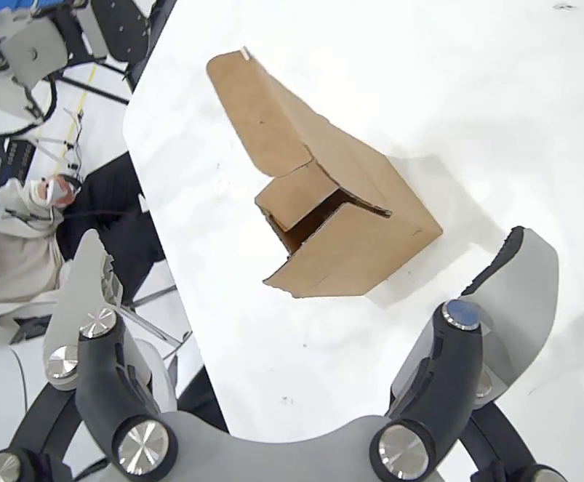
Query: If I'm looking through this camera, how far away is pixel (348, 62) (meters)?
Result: 0.309 m.
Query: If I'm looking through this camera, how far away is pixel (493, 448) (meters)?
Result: 0.079 m.
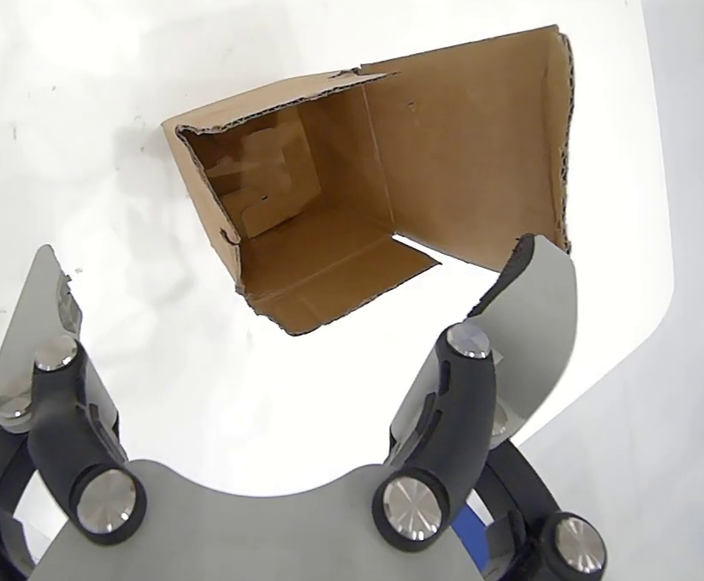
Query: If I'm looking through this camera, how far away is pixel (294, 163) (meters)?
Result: 0.235 m.
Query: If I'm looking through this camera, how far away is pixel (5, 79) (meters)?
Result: 0.159 m.
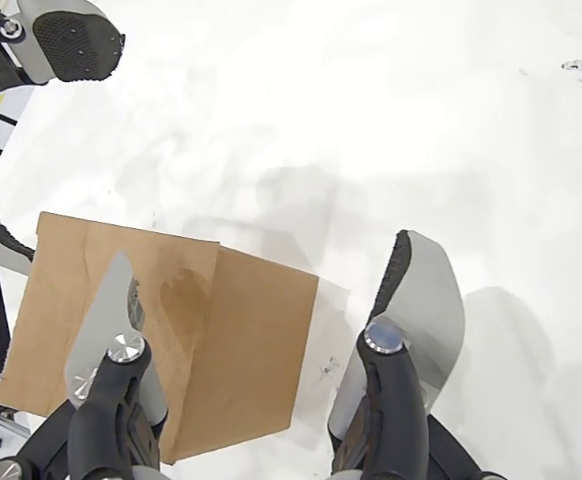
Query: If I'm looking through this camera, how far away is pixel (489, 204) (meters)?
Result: 0.166 m.
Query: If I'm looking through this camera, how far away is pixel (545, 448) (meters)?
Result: 0.135 m.
